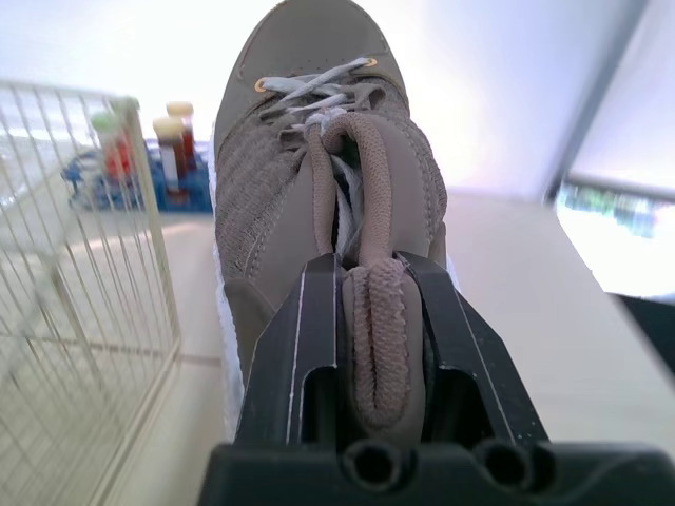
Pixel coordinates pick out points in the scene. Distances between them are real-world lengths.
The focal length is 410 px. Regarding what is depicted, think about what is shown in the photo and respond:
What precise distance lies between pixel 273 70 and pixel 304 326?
130mm

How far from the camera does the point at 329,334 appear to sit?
62mm

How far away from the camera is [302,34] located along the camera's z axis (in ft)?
0.554

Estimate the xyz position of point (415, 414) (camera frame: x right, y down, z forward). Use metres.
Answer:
(0.012, 0.026, 0.063)

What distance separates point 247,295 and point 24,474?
10.69 inches

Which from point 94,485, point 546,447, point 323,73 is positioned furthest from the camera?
point 94,485

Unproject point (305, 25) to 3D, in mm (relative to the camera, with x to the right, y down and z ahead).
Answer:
(-14, -92, 170)

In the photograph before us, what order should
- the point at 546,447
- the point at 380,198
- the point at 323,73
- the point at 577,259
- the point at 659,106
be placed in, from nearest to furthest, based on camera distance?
the point at 546,447 < the point at 380,198 < the point at 323,73 < the point at 577,259 < the point at 659,106

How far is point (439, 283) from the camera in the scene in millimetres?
76

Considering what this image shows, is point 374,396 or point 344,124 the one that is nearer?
point 374,396

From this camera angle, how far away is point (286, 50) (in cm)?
16.6

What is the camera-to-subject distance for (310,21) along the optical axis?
0.561 ft

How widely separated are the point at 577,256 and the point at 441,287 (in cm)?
48.9

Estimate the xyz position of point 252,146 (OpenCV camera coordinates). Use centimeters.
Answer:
(-2.8, -3.4, 13.6)

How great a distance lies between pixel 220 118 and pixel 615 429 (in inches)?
13.72

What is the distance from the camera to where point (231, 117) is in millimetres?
151

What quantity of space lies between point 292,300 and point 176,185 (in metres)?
0.483

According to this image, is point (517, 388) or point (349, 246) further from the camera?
point (349, 246)

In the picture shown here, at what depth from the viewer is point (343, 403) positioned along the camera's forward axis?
6.2cm

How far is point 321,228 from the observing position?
3.92 inches

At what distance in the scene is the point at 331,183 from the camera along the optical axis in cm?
10.5

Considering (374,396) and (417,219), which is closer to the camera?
(374,396)

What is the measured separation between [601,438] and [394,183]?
313 millimetres
